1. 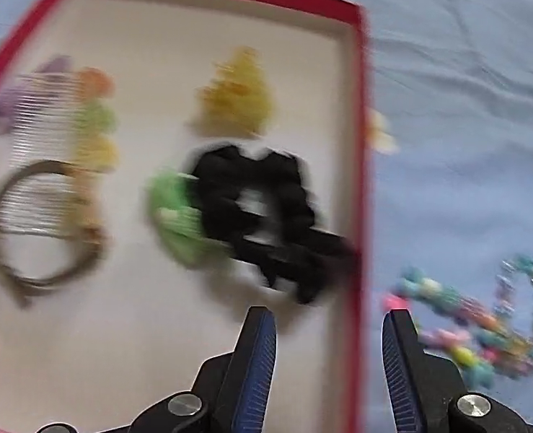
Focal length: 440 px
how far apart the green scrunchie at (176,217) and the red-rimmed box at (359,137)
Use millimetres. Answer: 102 mm
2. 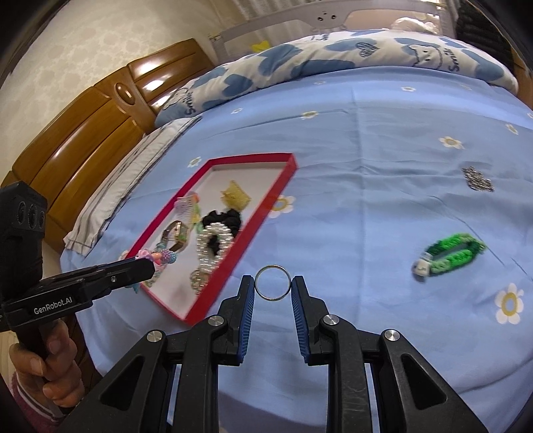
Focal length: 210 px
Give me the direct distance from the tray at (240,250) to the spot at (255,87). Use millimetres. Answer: 845 mm
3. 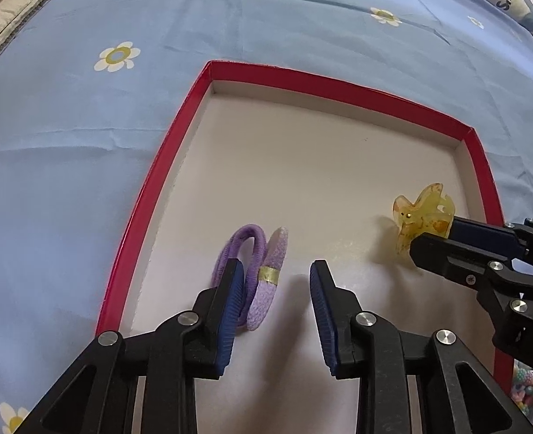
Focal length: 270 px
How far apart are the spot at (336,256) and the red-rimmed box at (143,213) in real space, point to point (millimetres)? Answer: 100 mm
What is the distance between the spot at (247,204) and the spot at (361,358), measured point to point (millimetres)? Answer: 102 mm
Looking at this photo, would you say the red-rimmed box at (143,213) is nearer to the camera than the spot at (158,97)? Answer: yes
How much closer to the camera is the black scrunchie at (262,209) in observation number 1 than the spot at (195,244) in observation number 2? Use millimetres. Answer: 100 mm
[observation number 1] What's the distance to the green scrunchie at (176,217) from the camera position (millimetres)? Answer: 194 mm
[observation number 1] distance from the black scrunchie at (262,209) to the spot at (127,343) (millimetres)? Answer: 82 mm
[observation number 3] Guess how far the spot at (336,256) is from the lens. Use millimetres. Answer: 142 mm
